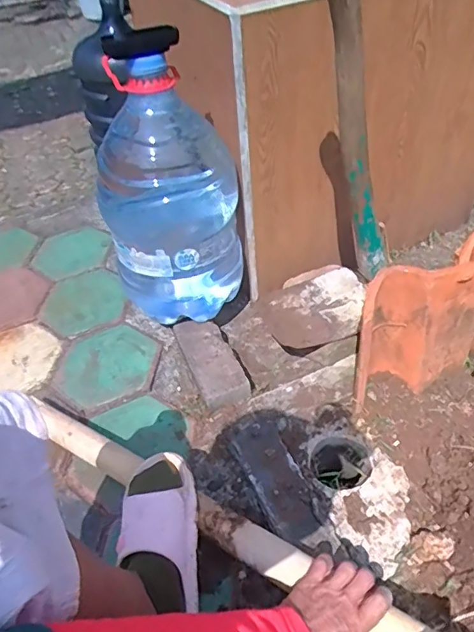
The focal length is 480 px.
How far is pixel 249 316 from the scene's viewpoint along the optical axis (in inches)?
41.45

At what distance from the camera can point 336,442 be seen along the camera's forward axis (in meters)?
0.795

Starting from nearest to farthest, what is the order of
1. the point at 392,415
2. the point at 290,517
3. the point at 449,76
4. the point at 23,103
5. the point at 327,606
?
1. the point at 327,606
2. the point at 290,517
3. the point at 392,415
4. the point at 449,76
5. the point at 23,103

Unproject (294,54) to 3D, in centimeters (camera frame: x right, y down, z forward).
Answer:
(8.8, -40.0, 74.1)

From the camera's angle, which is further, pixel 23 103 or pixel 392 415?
pixel 23 103

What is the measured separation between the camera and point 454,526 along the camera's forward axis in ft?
2.238

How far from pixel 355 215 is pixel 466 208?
0.564 metres

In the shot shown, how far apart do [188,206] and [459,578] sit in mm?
670

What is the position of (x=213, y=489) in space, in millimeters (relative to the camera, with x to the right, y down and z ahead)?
(-37, 269, 751)

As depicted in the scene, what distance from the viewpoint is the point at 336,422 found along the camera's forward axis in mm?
809

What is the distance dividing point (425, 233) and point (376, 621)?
884 millimetres

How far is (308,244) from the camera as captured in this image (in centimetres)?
100.7

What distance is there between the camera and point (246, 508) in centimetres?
71.4

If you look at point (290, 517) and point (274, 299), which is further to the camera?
point (274, 299)

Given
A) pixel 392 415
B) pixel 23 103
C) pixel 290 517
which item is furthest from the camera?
pixel 23 103

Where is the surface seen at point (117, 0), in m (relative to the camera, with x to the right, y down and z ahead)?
(-0.300, -0.792, 1.215)

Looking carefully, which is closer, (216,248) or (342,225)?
(216,248)

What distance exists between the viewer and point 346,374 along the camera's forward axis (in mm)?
885

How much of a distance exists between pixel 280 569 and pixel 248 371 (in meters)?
0.419

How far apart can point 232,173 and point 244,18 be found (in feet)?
0.734

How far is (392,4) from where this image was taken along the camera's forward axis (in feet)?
2.395

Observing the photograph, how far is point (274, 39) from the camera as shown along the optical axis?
70.4cm

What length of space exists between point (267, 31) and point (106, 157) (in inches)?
11.98
